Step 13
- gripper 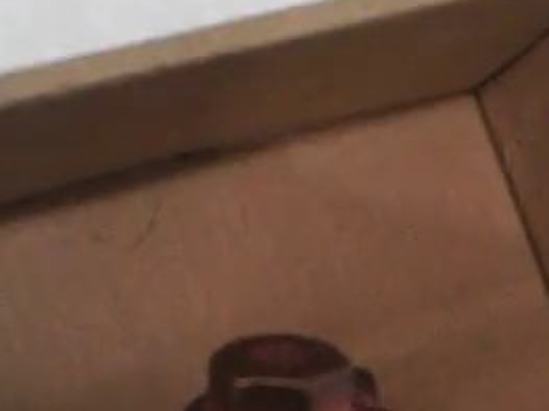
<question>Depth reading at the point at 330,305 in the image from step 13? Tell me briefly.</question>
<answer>0.192 m, roughly.</answer>
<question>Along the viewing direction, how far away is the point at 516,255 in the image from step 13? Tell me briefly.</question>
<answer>About 0.207 m from the camera.</answer>
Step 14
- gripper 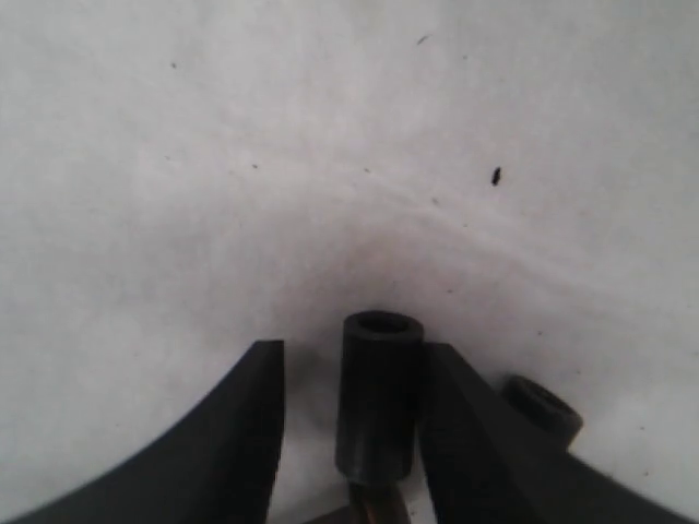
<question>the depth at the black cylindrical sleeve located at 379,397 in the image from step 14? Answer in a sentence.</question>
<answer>It's 0.112 m away.</answer>
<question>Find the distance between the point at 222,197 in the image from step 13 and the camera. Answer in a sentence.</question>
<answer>The camera is 0.192 m from the point at 222,197 in the image from step 13.</answer>
